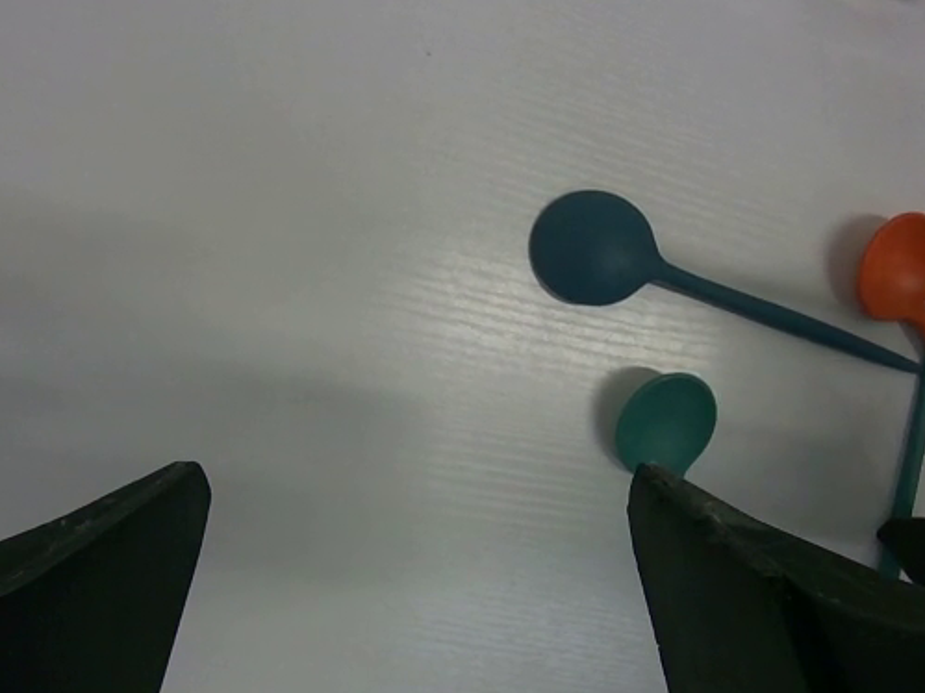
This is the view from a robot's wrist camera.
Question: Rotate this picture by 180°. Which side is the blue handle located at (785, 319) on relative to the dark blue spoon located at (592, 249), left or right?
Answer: left

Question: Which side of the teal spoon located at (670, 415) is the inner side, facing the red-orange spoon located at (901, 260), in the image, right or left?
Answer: right

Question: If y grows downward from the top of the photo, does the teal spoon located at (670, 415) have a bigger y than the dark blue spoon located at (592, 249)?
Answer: yes

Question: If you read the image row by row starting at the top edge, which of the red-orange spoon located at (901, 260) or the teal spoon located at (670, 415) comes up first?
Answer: the red-orange spoon

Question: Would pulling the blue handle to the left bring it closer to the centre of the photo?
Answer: yes

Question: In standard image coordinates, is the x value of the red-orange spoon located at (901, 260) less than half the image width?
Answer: no

